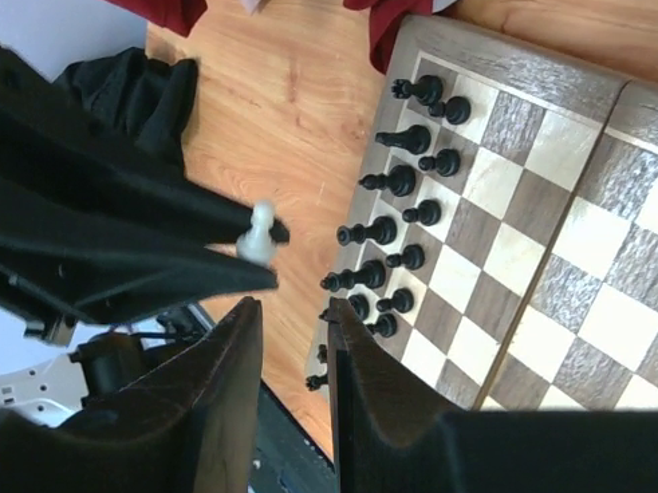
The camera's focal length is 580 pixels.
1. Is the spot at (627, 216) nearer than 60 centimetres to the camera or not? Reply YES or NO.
YES.
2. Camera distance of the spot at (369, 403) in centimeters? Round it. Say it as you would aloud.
Eight centimetres.
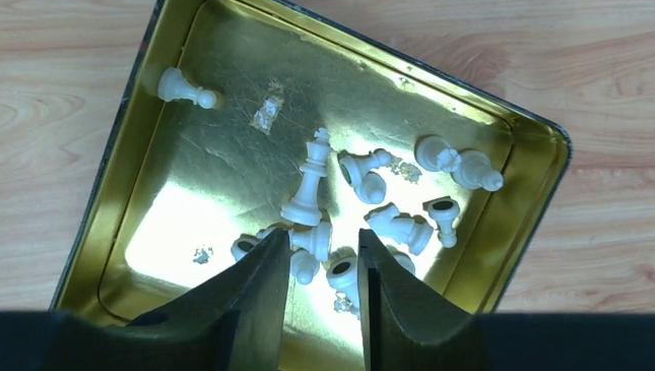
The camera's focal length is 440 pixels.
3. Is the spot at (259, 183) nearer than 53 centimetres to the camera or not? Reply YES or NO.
YES.
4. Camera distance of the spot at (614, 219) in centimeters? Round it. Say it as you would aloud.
Twenty-four centimetres.
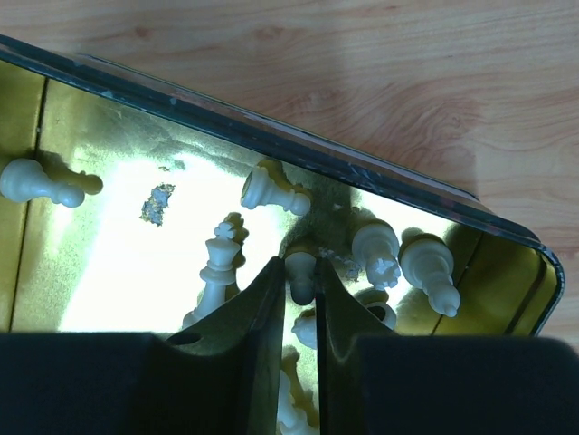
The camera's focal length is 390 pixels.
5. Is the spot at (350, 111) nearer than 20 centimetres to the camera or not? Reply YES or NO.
YES.
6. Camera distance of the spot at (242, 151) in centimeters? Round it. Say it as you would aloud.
Fourteen centimetres.
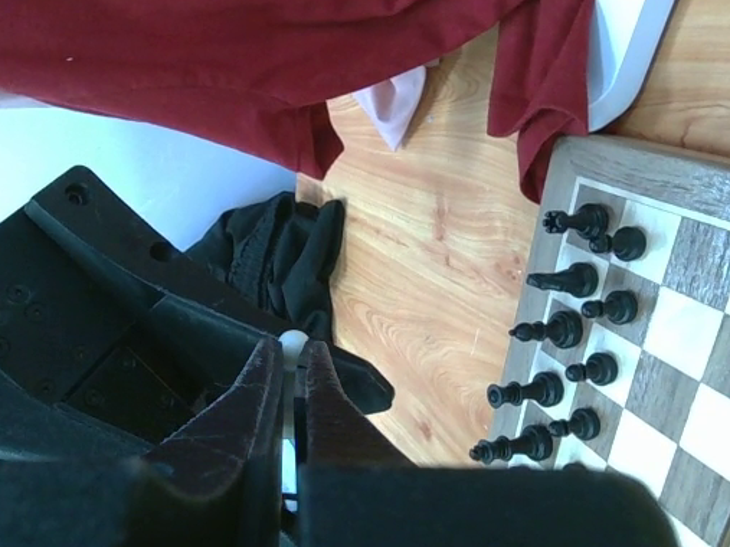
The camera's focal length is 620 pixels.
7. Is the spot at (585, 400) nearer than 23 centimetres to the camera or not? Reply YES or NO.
NO.
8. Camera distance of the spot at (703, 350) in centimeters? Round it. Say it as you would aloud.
Twenty-six centimetres.
